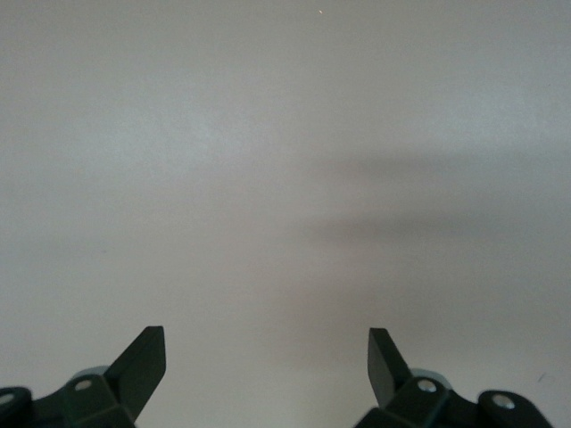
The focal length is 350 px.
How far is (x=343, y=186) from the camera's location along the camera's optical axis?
20.44 inches

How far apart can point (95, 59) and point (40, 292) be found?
38.7 centimetres

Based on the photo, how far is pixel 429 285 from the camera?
54.5cm

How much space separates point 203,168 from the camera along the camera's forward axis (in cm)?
52.3

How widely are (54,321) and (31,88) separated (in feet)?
1.230

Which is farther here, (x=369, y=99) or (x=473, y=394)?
(x=473, y=394)

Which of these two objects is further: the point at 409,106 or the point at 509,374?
the point at 509,374

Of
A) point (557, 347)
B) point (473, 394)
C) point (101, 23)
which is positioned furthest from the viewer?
point (473, 394)

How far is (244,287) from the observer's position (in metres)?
0.559

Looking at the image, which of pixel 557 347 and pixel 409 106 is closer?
pixel 409 106

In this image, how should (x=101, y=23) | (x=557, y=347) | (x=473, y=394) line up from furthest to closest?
(x=473, y=394), (x=557, y=347), (x=101, y=23)

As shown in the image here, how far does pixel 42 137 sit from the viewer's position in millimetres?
526

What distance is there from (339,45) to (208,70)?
18.9 centimetres

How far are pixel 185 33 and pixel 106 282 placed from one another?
0.405m

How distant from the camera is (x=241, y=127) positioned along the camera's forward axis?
1.669 feet

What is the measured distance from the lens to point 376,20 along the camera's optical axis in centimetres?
47.5

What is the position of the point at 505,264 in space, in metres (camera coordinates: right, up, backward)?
(0.336, -0.071, -0.532)

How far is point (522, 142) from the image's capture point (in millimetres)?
494

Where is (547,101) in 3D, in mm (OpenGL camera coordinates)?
(363, 165, -482)

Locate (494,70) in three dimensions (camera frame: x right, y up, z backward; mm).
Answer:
(287, 206, -478)

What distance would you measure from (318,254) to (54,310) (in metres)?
0.452

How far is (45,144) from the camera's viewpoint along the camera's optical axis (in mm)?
527

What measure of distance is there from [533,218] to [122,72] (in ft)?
2.118
